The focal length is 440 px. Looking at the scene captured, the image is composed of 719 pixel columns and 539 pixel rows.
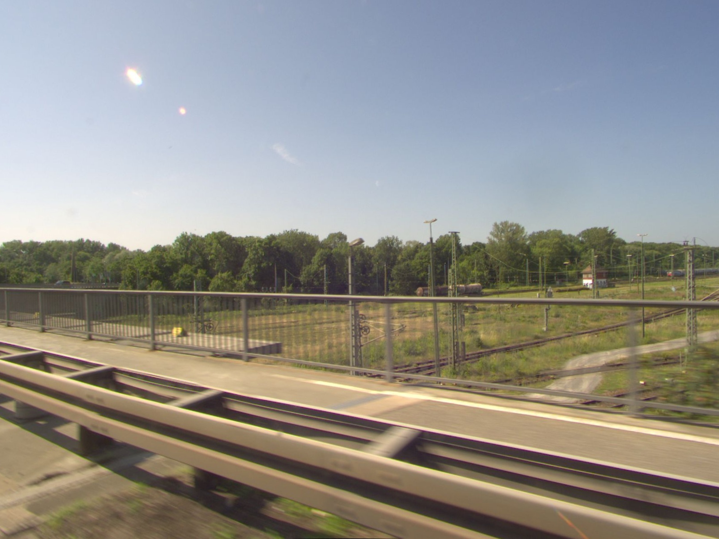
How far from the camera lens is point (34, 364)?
4.15 m

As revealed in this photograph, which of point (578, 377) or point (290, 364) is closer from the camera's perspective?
point (578, 377)

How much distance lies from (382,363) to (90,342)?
38.5 metres

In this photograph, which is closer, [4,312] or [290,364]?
[4,312]

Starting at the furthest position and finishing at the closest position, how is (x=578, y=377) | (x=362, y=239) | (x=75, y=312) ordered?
(x=578, y=377) → (x=362, y=239) → (x=75, y=312)

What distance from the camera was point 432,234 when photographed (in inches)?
1185

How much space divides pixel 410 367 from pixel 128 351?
3922 cm

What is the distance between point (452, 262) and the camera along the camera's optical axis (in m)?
61.2

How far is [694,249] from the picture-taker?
40355 millimetres

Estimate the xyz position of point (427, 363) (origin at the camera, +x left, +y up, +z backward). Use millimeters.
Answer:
(-7017, -9426, -46226)

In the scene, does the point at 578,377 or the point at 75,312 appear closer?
the point at 75,312

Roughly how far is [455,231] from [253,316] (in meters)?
57.1

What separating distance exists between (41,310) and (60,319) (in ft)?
4.15

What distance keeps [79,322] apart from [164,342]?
10.4ft

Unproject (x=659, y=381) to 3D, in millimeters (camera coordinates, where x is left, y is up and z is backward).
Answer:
(-24623, -8823, -36921)

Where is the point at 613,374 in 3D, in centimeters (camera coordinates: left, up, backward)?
(-2182, -872, -3857)

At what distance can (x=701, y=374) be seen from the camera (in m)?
5.21

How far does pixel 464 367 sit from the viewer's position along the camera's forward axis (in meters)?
40.2

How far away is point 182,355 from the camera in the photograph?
6.95m

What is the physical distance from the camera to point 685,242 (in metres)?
40.8

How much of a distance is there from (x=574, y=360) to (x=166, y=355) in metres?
46.4

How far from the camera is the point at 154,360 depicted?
6540mm

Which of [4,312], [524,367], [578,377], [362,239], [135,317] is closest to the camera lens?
[135,317]
